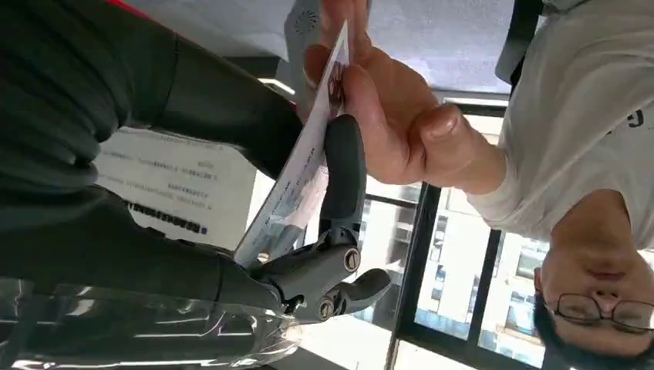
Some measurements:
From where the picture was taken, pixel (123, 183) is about 3.42 meters away.
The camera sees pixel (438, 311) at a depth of 3.00 meters.
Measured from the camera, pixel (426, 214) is 3.10 meters away.
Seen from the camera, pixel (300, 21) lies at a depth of 1.22 meters.
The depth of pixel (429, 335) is 2.96 meters.
